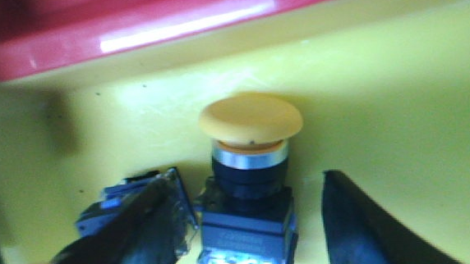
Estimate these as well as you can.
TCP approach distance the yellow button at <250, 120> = 35 mm
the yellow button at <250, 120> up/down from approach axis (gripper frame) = 12 mm up
